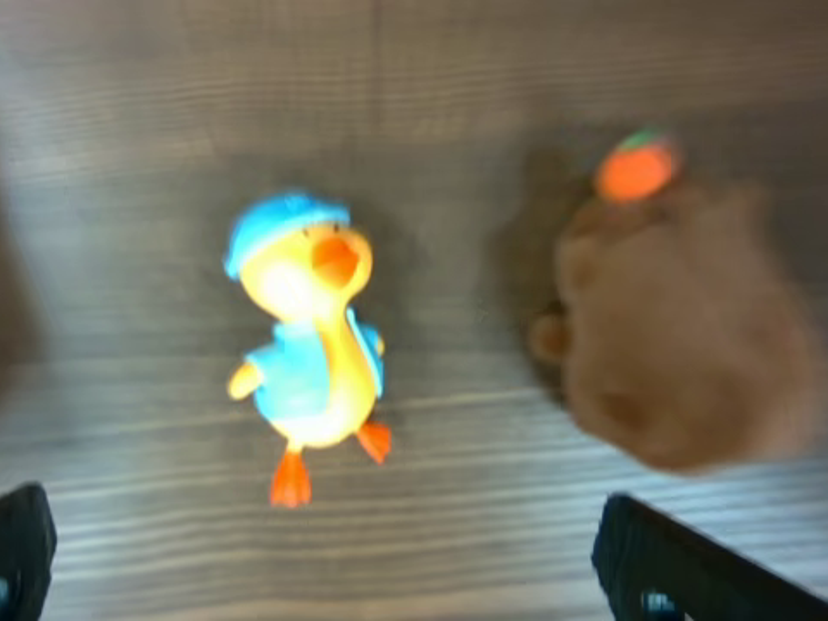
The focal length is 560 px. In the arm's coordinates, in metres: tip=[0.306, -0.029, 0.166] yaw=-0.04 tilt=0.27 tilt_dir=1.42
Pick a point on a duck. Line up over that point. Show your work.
Duck: at (299, 259)
Spot straight below the gripper: (326, 350)
Gap right in the picture ≈ -0.010 m
Gap up in the picture ≈ 0.034 m
Picture right, in the arm's axes = (cos(yaw), sin(yaw)) = (cos(-0.04), sin(-0.04)) = (0.999, -0.040)
Picture up, in the arm's axes = (-sin(yaw), cos(yaw)) = (0.040, 0.999)
Move = gap right * picture right + gap up * picture up = -0.010 * (0.999, -0.040) + 0.034 * (0.040, 0.999) = (-0.009, 0.034) m
Target = tip + move = (0.306, -0.029) + (-0.009, 0.034) = (0.297, 0.005) m
Length of the move = sqrt((-0.009)^2 + 0.034^2) = 0.035 m
Already lined up (within 0.02 m)? 0.035 >= 0.02, so no
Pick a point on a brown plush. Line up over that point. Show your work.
Brown plush: at (678, 338)
Spot straight below the gripper: (326, 350)
Gap right in the picture ≈ 0.122 m
Gap up in the picture ≈ 0.009 m
Picture right, in the arm's axes = (cos(yaw), sin(yaw)) = (cos(-0.04), sin(-0.04)) = (0.999, -0.040)
Picture up, in the arm's axes = (-sin(yaw), cos(yaw)) = (0.040, 0.999)
Move = gap right * picture right + gap up * picture up = 0.122 * (0.999, -0.040) + 0.009 * (0.040, 0.999) = (0.122, 0.004) m
Target = tip + move = (0.306, -0.029) + (0.122, 0.004) = (0.428, -0.025) m
Length of the move = sqrt(0.122^2 + 0.004^2) = 0.122 m
Already lined up (within 0.02 m)? 0.122 >= 0.02, so no
